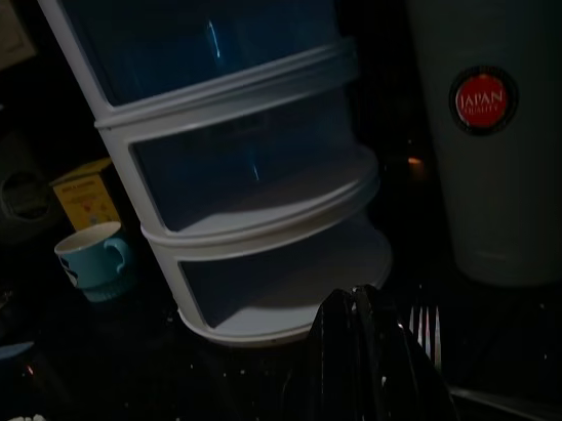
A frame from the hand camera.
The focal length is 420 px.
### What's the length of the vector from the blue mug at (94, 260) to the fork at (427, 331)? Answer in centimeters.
39.0 cm

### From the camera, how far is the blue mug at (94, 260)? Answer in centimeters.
48.9 cm

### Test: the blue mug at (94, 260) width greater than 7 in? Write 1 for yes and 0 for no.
0

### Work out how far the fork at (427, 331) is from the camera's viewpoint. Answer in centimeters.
30.5 cm

